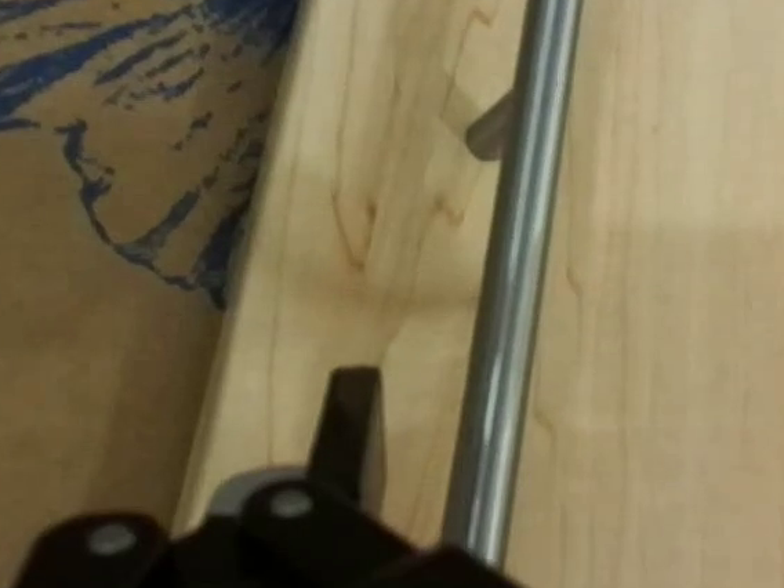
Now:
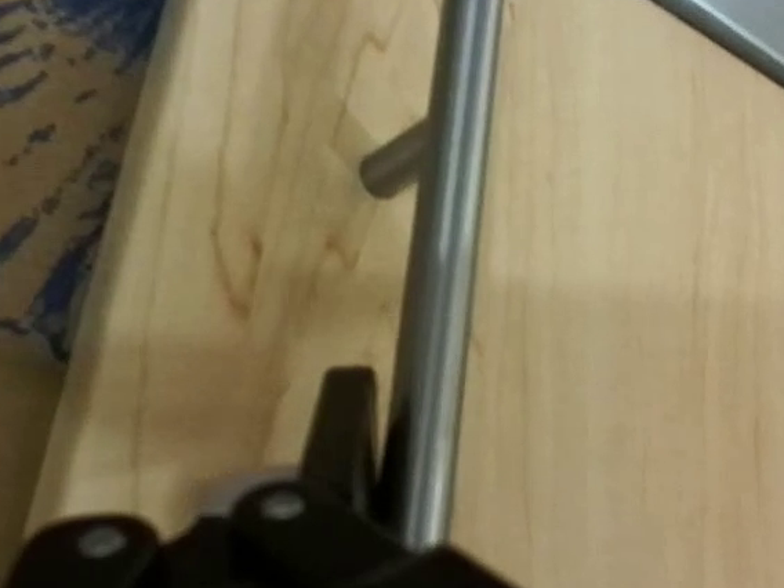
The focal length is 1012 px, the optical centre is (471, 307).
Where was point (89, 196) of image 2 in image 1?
[240, 172]
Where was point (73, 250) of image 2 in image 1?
[228, 218]
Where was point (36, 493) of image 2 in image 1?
[198, 416]
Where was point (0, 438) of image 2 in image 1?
[172, 372]
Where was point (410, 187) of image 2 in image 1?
[498, 154]
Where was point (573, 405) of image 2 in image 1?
[673, 342]
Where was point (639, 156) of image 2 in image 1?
[754, 103]
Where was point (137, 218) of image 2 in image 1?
[269, 191]
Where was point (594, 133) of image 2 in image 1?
[704, 84]
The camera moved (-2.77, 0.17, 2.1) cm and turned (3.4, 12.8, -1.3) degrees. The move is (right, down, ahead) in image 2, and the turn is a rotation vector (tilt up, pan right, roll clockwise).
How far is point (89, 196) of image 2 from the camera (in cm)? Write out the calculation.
In image 1: (240, 172)
Lens distortion: small
Corrected for the turn = (240, 172) rotated by (-3.4, -12.8, 1.3) degrees = (-10, 216)
Shift in x = -10 - 89 = -99 px
Pixels from centre = -10 - 471 = -481 px
Depth = (focal length * move right - pixels from centre * move ahead) / shift = (1012 * (-2.77) - (-481) * 2.1) / (-99) = (-2803.24 - (-1010.1)) / (-99) = -1793.14 / (-99) = 18.1 cm
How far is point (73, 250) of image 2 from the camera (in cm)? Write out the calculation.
In image 1: (228, 218)
Lens distortion: small
Corrected for the turn = (228, 218) rotated by (-3.4, -12.8, 1.3) degrees = (-26, 265)
Shift in x = -26 - 73 = -99 px
Pixels from centre = -26 - 471 = -497 px
Depth = (focal length * move right - pixels from centre * move ahead) / shift = (1012 * (-2.77) - (-497) * 2.1) / (-99) = (-2803.24 - (-1043.7)) / (-99) = -1759.54 / (-99) = 17.8 cm
